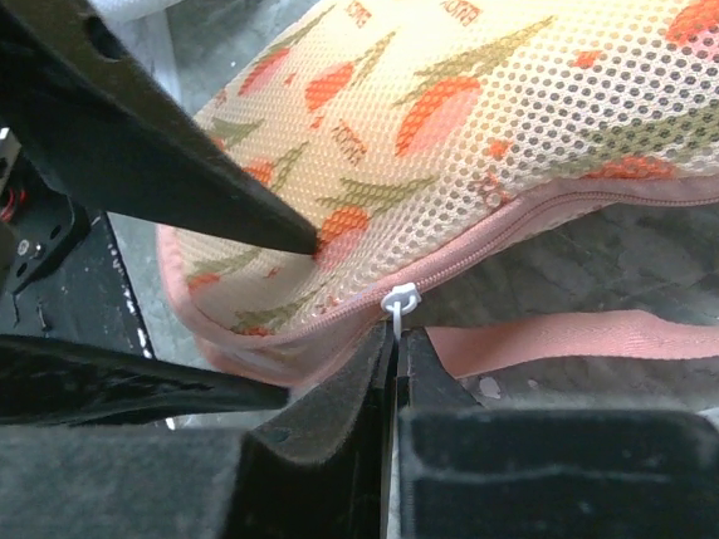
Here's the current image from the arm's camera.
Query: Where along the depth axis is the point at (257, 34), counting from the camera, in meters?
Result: 0.31 meters.
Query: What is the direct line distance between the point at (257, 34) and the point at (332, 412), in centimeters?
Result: 28 centimeters.
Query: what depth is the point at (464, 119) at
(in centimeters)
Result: 15 centimeters.
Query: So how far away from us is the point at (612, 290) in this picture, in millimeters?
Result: 173 millimeters.
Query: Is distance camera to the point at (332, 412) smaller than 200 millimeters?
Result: Yes.
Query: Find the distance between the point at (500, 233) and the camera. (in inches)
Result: 5 inches.
